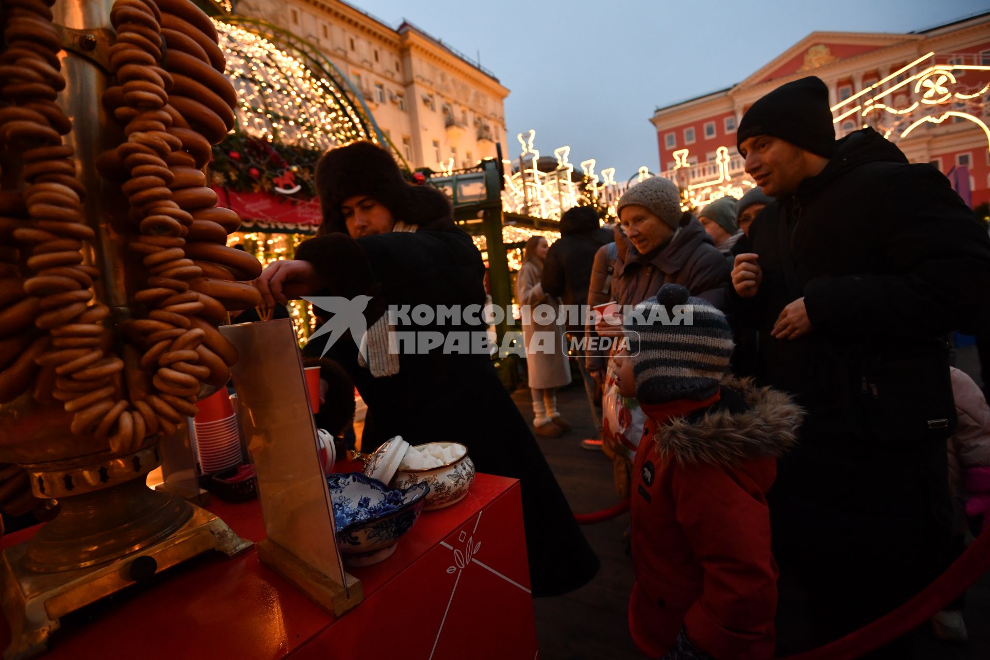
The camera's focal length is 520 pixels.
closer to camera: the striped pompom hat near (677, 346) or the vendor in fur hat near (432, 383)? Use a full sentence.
Of the vendor in fur hat near (432, 383) and the striped pompom hat near (677, 346), the one nearer the lens is the striped pompom hat.
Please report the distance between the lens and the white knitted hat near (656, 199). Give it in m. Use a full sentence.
The white knitted hat near (656, 199) lies at roughly 1.8 metres from the camera.
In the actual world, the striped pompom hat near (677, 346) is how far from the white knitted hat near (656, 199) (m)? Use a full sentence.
The real-world distance between the striped pompom hat near (677, 346) and the white knitted hat near (656, 199) is approximately 0.8 metres.
